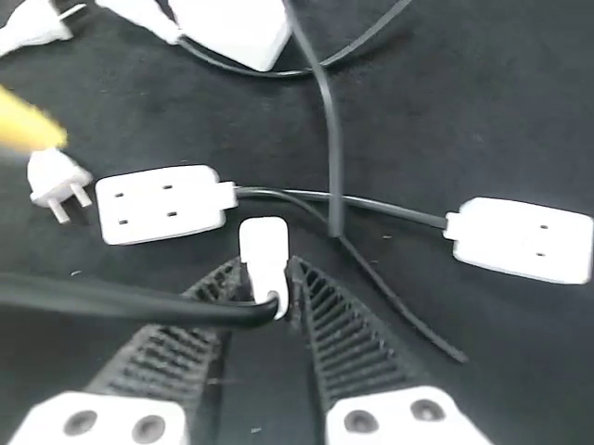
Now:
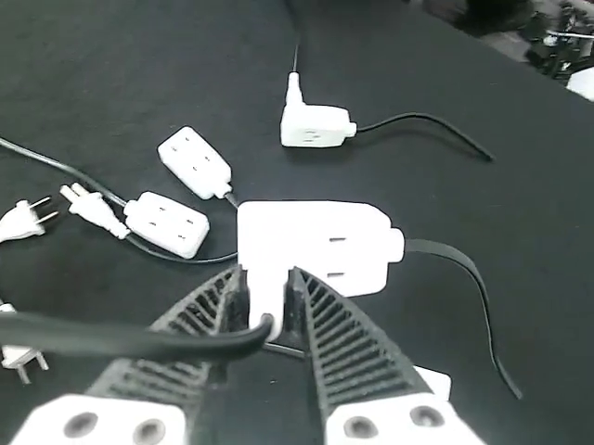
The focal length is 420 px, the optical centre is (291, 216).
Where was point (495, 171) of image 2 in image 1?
out of view
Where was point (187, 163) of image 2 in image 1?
out of view
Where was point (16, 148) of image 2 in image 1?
out of view
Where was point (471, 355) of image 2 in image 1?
out of view
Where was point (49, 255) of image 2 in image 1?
[82, 66]
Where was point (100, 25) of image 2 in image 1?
out of view
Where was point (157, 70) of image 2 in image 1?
out of view
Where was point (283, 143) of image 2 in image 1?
out of view
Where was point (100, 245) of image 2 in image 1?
[147, 54]
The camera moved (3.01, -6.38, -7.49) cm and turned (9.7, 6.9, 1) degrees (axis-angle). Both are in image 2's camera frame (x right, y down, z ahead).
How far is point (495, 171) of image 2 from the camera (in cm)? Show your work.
Match in image 1: out of view, so can't triangulate
Depth by eye ~ 33.8 cm
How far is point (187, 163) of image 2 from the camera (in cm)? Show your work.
Match in image 1: out of view, so can't triangulate
Depth by eye ~ 29.3 cm
